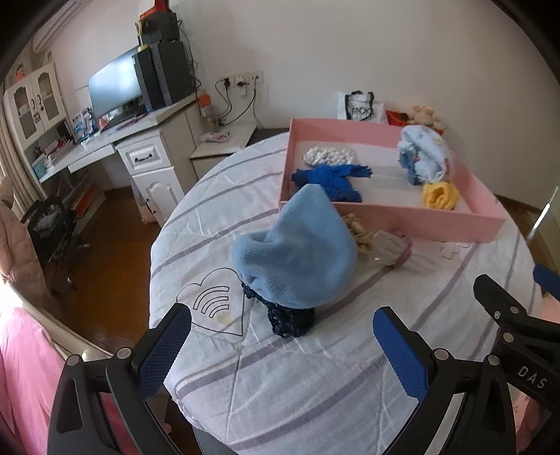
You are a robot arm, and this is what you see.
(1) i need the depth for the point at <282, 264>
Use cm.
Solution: The point at <282, 264> sits about 17.7 cm away.
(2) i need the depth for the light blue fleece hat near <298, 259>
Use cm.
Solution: The light blue fleece hat near <298, 259> sits about 18.0 cm away.
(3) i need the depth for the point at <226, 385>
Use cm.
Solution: The point at <226, 385> sits about 19.2 cm away.
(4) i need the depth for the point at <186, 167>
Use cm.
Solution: The point at <186, 167> sits about 127.4 cm away.
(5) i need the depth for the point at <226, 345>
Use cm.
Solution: The point at <226, 345> sits about 22.1 cm away.
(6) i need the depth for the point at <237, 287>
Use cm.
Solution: The point at <237, 287> sits about 26.3 cm away.
